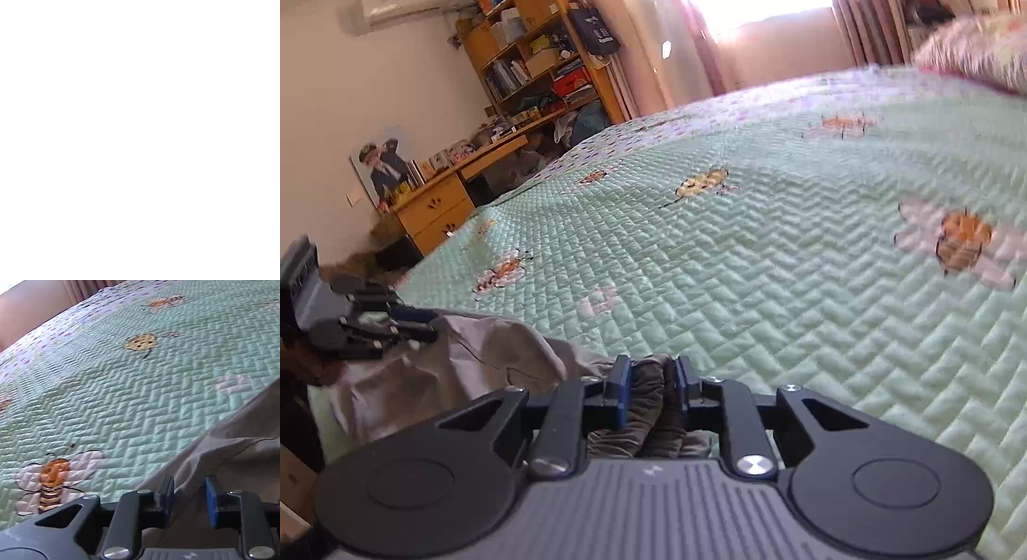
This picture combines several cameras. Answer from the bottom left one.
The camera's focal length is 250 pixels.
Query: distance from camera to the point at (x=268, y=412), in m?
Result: 0.205 meters
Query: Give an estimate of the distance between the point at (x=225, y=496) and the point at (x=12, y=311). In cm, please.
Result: 247.7 centimeters
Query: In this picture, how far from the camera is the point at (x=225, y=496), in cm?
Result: 9.7 centimeters
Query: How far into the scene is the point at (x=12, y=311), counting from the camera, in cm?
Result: 194.6 centimeters
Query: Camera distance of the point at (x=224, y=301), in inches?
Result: 22.2 inches
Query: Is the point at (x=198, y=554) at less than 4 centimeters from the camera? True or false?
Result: False
